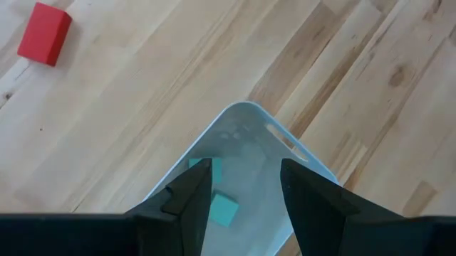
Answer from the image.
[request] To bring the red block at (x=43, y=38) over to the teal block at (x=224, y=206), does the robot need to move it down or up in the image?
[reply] down
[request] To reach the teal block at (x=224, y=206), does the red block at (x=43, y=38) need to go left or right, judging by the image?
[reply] right
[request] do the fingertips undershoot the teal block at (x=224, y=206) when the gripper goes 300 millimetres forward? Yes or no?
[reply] no
